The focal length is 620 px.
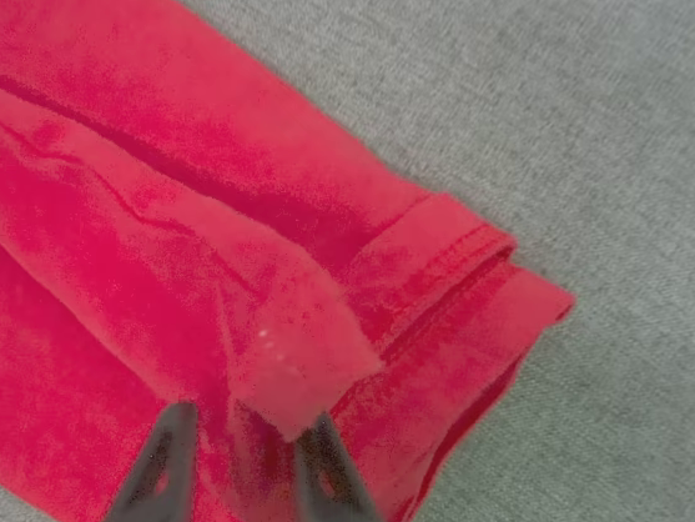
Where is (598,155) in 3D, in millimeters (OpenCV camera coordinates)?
(58, -24, 161)

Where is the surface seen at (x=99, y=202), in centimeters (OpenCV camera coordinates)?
(-5.6, -1.3, 13.3)

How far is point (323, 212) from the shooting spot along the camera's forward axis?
0.455ft

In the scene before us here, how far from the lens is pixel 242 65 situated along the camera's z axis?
5.85 inches

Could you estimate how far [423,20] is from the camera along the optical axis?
0.531ft

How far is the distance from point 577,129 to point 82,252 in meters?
0.12

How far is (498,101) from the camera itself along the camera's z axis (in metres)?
0.16

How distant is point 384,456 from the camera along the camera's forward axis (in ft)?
0.41

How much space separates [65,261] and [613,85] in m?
0.14

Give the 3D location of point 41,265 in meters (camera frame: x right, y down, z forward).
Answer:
(-0.072, 0.001, 0.136)

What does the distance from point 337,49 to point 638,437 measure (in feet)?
0.39

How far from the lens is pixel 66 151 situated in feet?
0.44

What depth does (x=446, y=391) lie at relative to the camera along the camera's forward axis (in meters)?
0.13

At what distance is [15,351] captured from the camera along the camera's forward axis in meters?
0.14

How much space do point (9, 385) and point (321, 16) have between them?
121 mm

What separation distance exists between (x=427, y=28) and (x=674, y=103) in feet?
0.20

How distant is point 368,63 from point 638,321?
8.9cm

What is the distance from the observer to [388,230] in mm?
135
